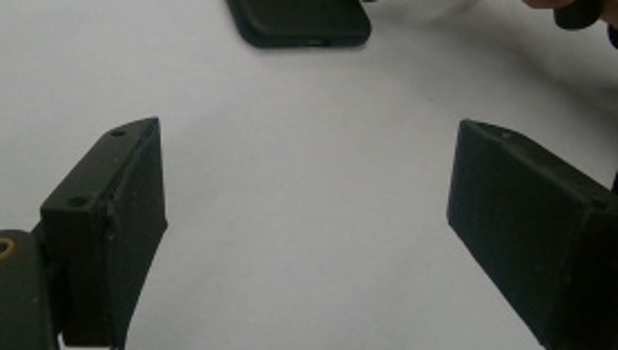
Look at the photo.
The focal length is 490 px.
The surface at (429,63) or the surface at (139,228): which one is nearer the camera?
The surface at (139,228) sits closer.

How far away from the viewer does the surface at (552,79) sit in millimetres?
Roughly 338 millimetres from the viewpoint.

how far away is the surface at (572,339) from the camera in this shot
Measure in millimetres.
85 millimetres from the camera.

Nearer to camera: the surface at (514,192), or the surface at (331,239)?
Should be the surface at (514,192).

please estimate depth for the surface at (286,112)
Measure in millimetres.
It's roughly 219 millimetres from the lens.

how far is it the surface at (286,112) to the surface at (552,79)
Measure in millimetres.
~212 millimetres

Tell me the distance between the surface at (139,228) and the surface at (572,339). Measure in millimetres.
Looks like 75 millimetres.

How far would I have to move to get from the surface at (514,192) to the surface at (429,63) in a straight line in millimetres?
Best guess: 205 millimetres.

